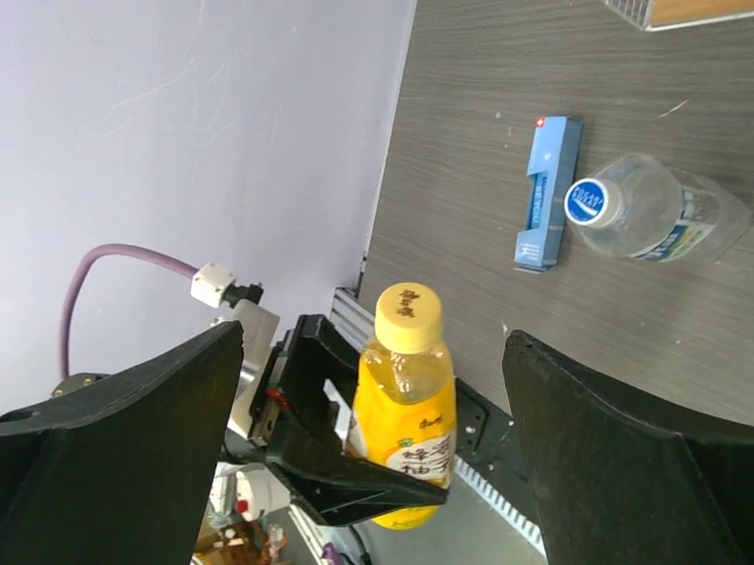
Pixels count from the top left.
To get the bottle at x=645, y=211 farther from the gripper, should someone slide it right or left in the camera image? Right
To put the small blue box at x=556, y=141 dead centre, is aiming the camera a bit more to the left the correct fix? No
